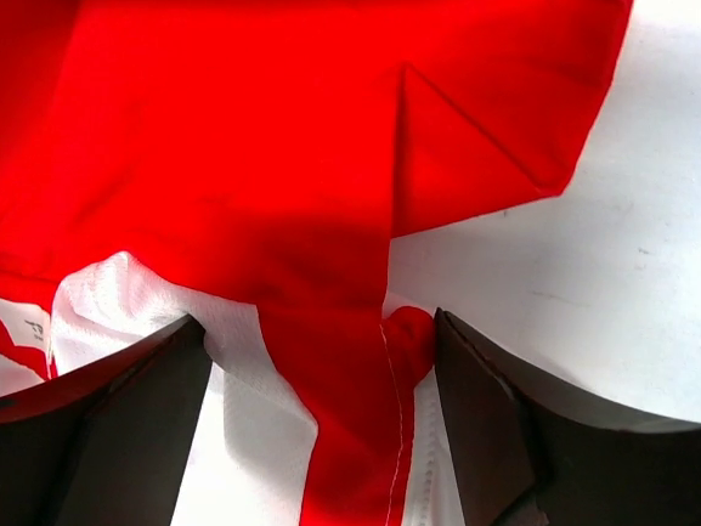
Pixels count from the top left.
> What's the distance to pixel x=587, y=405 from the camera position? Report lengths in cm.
Roughly 7.7 cm from the viewpoint.
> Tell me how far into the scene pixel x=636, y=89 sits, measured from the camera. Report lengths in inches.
4.8 in from the camera.
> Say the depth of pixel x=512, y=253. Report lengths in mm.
It's about 146 mm away.
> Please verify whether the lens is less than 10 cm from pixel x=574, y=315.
no
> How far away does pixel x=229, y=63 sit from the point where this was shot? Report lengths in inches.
I'd say 5.6 in.
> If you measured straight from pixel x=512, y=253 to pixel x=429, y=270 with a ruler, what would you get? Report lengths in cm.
About 2.6 cm.
